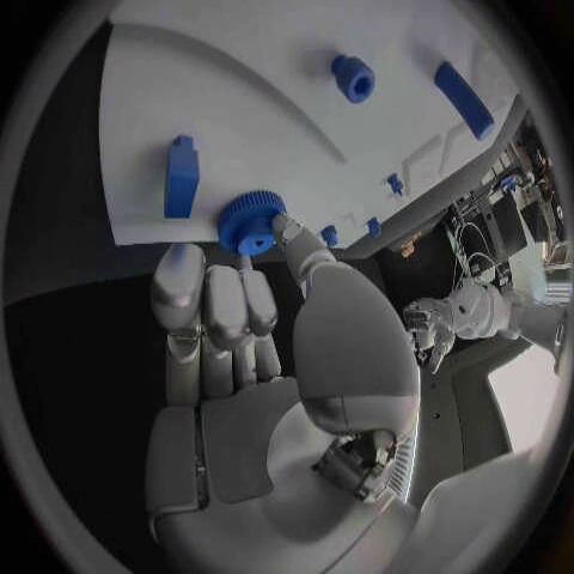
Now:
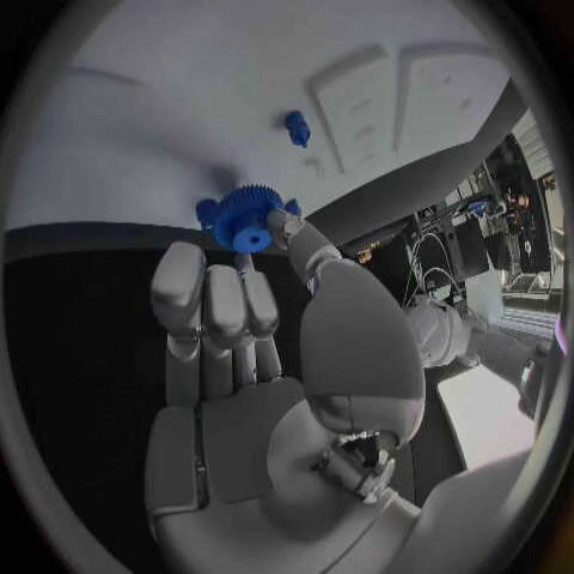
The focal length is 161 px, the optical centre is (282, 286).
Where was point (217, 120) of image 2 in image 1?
[360, 182]
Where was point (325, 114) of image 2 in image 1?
[409, 173]
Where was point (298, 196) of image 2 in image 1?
[377, 215]
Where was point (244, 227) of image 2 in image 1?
moved
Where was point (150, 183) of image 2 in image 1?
[308, 216]
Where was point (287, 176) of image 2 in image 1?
[377, 205]
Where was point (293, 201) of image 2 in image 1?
[375, 219]
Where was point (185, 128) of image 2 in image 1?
[345, 186]
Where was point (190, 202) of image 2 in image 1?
[320, 227]
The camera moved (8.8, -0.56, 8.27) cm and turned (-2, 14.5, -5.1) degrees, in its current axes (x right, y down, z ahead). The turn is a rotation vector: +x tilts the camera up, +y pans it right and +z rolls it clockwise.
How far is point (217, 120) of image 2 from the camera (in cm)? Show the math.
In image 1: (360, 182)
Lens distortion: too large to triangulate
Estimated depth: about 7.1 cm
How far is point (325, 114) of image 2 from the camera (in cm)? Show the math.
In image 1: (409, 173)
Lens distortion: too large to triangulate
Estimated depth: about 8.2 cm
